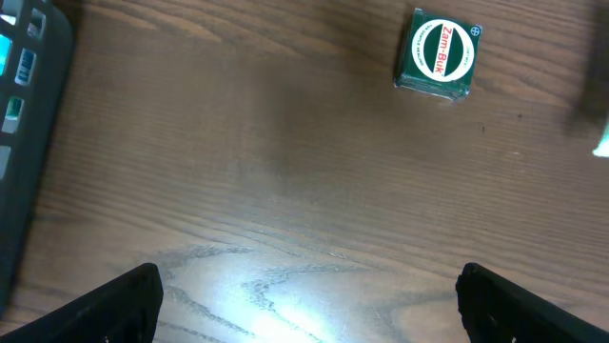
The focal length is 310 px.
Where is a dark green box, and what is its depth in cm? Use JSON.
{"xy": [439, 55], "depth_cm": 26.6}
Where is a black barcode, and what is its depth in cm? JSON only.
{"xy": [24, 71], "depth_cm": 22.6}
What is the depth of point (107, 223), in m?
0.27
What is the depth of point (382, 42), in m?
0.29
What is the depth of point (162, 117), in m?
0.28
